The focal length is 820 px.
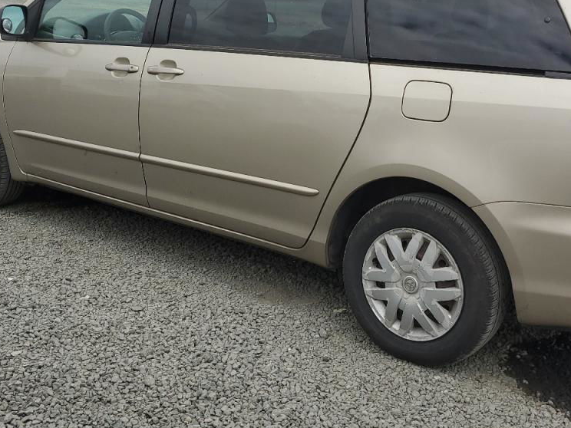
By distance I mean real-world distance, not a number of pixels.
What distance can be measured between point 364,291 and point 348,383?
0.40 metres

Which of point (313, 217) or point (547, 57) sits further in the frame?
point (313, 217)

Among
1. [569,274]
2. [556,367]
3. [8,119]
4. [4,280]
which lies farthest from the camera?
[8,119]

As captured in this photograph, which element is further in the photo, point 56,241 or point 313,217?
point 56,241

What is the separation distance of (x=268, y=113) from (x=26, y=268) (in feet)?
5.29

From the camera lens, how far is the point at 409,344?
11.1 feet

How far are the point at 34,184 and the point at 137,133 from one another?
1431mm

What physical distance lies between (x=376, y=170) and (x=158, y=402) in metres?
1.23

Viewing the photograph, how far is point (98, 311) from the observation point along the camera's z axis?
152 inches

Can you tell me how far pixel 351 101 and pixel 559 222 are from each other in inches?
38.9

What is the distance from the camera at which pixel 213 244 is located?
4.82 m

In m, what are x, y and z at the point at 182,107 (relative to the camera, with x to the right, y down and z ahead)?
(-0.50, -0.52, 3.98)

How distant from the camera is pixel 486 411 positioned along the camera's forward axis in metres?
3.13

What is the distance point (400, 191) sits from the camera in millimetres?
3450

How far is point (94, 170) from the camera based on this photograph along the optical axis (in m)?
4.54

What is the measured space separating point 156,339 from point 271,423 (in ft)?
2.68

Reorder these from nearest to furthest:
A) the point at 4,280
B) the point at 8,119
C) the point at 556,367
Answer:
the point at 556,367 < the point at 4,280 < the point at 8,119

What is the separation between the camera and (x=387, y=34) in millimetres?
3374

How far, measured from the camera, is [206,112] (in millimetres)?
3880

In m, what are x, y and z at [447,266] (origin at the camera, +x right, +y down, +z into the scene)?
(0.64, 0.21, 3.24)

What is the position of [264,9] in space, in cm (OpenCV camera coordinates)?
(-10, -95, 379)

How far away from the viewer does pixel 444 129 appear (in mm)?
3148
